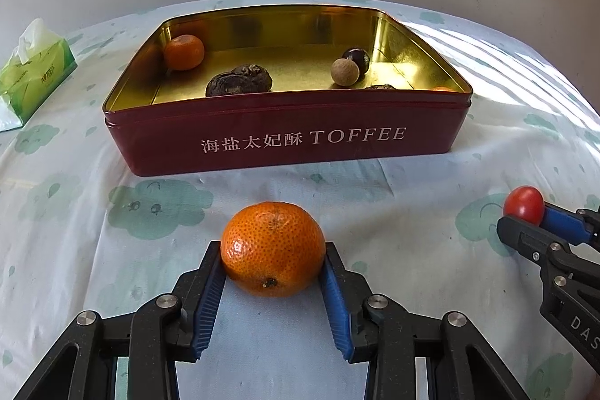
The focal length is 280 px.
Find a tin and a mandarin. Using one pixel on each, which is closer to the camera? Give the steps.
Tin: pixel (287, 138), depth ≈ 15.2 cm
Mandarin: pixel (273, 249), depth ≈ 9.6 cm
Depths: 9.6 < 15.2
Answer: mandarin
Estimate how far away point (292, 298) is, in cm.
11.6
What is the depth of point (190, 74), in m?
0.249
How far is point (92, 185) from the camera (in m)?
0.162
